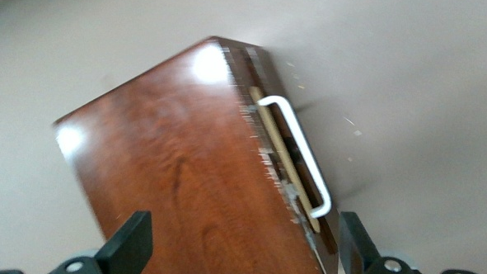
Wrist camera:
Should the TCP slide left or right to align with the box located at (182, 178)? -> left
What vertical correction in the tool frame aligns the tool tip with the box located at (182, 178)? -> 5.4 cm down
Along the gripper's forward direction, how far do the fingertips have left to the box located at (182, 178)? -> 21.8 cm
